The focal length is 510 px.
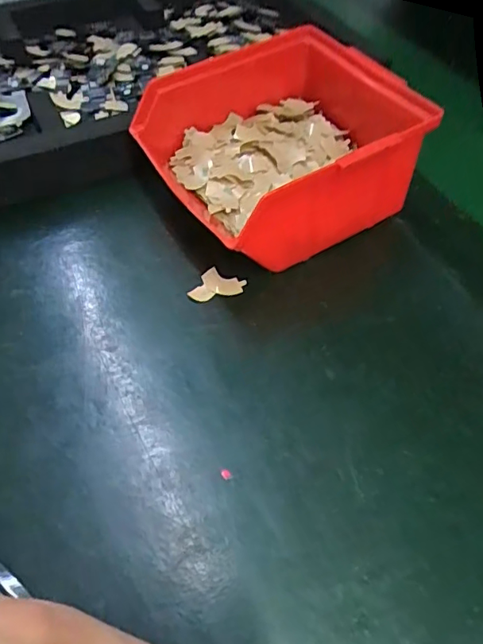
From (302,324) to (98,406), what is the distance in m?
0.110

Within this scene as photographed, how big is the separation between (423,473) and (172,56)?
0.329 metres

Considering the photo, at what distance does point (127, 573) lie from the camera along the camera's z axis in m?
0.197

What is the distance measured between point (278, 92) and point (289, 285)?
13.6cm

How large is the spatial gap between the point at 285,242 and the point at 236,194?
0.167 feet

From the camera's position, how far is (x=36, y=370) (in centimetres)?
25.5

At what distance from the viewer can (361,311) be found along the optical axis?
27.5 centimetres

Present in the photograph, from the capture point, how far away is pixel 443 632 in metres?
0.186

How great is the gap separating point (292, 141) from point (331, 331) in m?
0.127

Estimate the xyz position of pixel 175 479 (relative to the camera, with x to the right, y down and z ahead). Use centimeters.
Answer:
(-2.8, 6.7, 22.0)

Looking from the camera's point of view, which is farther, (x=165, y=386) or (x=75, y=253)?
(x=75, y=253)

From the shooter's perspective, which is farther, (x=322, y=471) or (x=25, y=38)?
(x=25, y=38)

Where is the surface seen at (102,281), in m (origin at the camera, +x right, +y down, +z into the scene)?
(-0.077, -0.022, 0.282)

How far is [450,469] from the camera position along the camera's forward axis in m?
0.221

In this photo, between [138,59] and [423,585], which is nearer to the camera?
[423,585]

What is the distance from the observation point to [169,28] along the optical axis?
395mm

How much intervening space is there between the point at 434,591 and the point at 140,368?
157mm

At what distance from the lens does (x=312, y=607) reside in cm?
18.9

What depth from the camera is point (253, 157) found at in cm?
30.4

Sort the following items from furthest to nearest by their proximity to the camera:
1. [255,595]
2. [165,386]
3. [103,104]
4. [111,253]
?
1. [103,104]
2. [111,253]
3. [165,386]
4. [255,595]

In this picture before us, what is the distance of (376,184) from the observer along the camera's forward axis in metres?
0.265

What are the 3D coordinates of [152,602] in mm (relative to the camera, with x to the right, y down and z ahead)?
(-33, 105, 192)

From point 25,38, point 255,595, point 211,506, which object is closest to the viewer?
point 255,595
